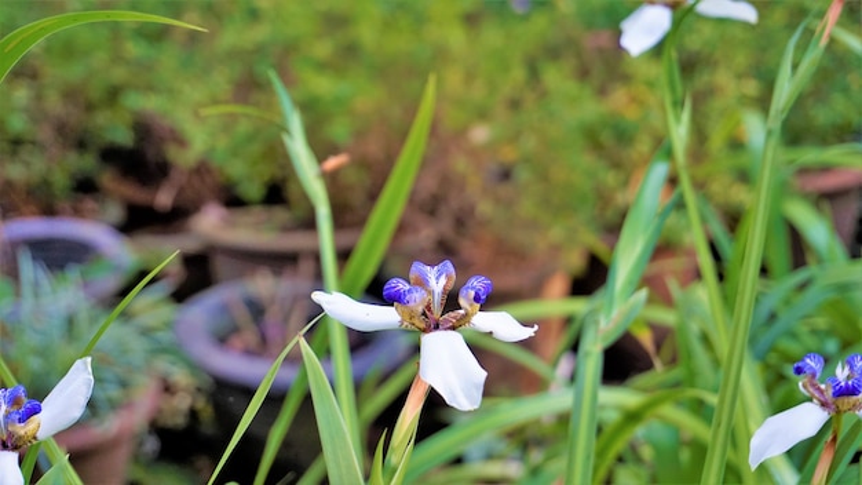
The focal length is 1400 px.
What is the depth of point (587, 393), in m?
0.544
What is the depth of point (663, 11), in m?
0.590
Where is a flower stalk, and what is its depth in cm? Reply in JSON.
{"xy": [406, 422], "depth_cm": 44.3}
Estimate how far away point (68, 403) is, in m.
0.437
